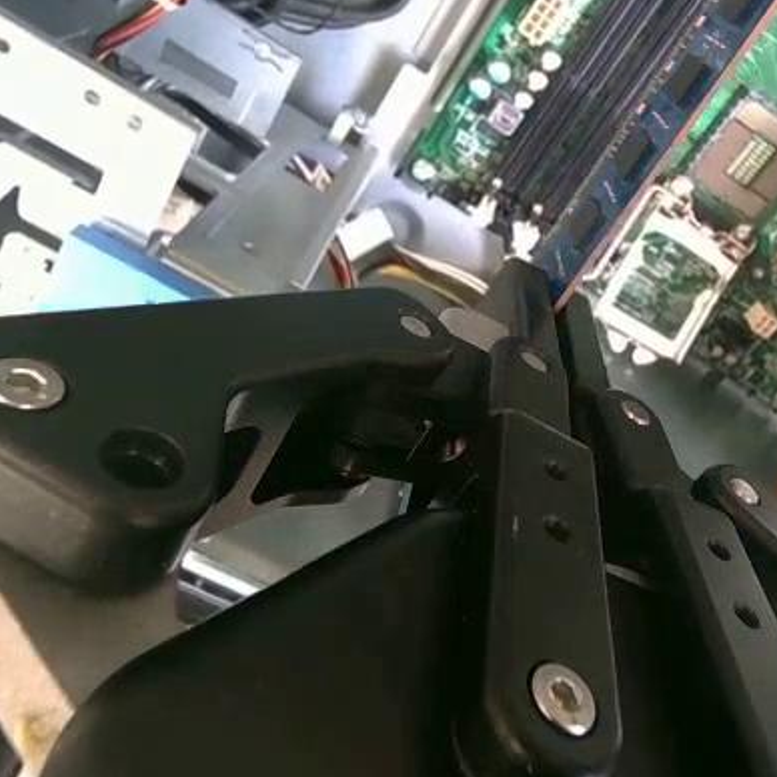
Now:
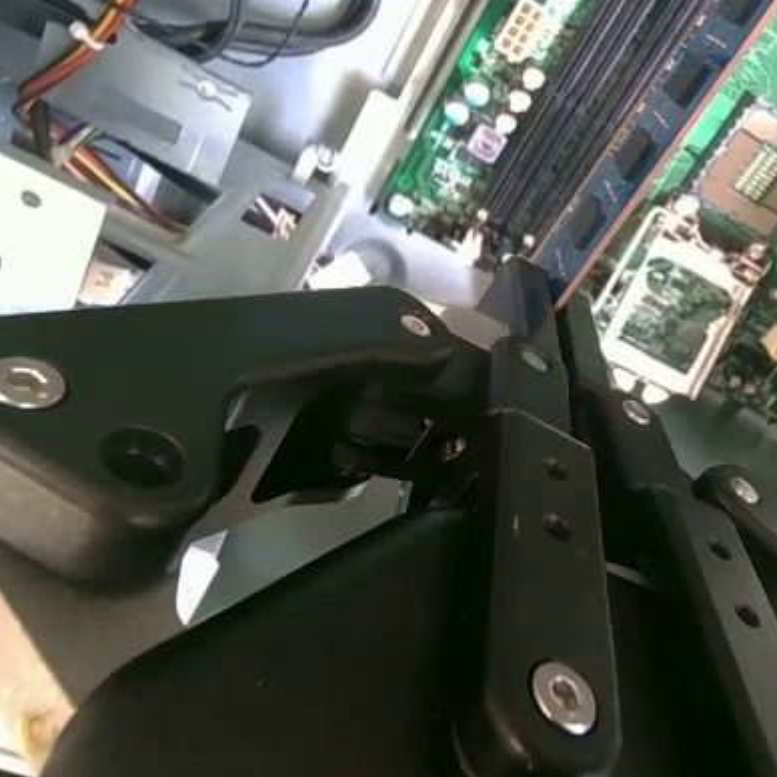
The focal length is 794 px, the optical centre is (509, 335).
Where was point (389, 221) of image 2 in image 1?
[412, 184]
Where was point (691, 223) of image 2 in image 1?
[686, 201]
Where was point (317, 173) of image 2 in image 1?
[351, 134]
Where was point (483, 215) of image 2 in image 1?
[498, 183]
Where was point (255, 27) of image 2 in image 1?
[304, 0]
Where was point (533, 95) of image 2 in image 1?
[550, 76]
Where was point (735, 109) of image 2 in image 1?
[731, 100]
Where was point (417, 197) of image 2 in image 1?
[439, 163]
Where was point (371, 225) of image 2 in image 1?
[395, 187]
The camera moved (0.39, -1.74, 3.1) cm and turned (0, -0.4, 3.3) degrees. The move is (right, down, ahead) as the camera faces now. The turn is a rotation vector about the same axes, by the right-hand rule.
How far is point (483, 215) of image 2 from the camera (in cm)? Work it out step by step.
Match in image 1: (498, 183)
Lens distortion: small
Corrected for the turn = (498, 183) rotated by (0, 0.4, -3.3) degrees = (495, 184)
Shift in y = 184 - 215 = -31 px
Pixels from centre = 184 - 335 = -151 px
Depth = (focal length * move down - pixels from centre * move ahead) / shift = (794 * (-1.74) - (-151) * 3.1) / (-31) = (-1381.56 - (-468.1)) / (-31) = -913.46 / (-31) = 29.5 cm
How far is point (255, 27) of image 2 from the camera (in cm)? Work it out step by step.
Match in image 1: (304, 0)
Lens distortion: small
Corrected for the turn = (304, 0) rotated by (0, 0.4, -3.3) degrees = (291, 13)
Shift in x = 291 - 255 = 36 px
Pixels from centre = 291 - 509 = -218 px
Depth = (focal length * move right - pixels from centre * move ahead) / shift = (794 * 0.39 - (-218) * 3.1) / 36 = (309.66 - (-675.8)) / 36 = 985.46 / 36 = 27.4 cm
